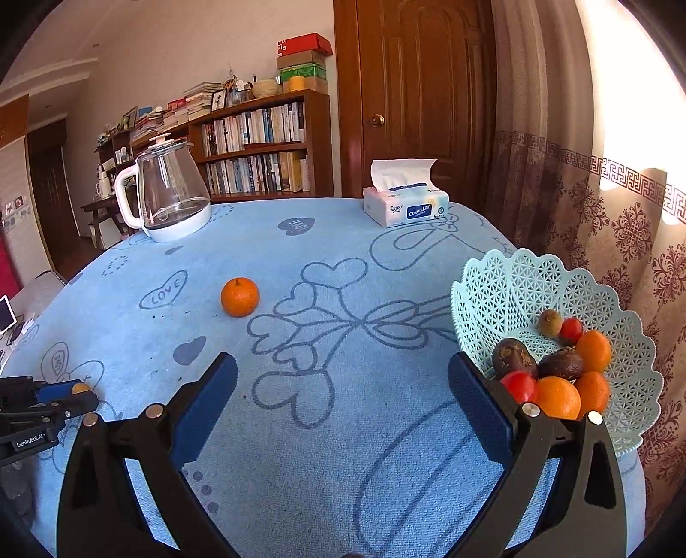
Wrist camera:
[INFO] closest between the surface at (503, 203) and the surface at (372, 427): surface at (372, 427)
[INFO] the counter located at (343, 450) camera depth (cm): 14
[INFO] the surface at (534, 333) depth value (cm): 20
[INFO] the surface at (222, 447)-to-surface at (235, 344) depth gap (cm): 8
[INFO] depth to the surface at (191, 216) (cm): 43
